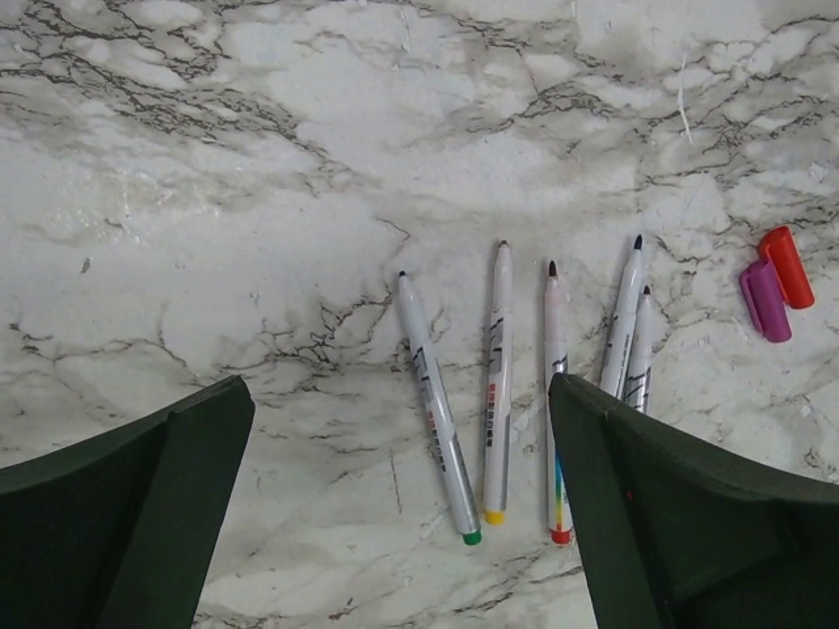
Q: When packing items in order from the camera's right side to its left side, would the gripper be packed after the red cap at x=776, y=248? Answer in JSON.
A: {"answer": "yes"}
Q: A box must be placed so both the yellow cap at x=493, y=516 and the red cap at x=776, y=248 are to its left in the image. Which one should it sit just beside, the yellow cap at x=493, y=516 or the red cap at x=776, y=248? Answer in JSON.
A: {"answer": "the red cap"}
